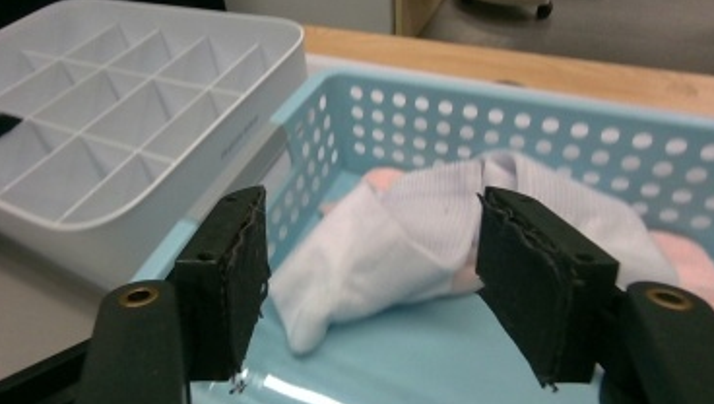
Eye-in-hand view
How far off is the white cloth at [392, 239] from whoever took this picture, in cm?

22.2

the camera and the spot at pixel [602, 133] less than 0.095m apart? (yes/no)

No

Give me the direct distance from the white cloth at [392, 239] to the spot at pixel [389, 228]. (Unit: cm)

0.7

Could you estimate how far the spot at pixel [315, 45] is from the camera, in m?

0.510

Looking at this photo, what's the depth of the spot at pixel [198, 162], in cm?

24.8

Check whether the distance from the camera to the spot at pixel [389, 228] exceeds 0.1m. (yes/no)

Yes

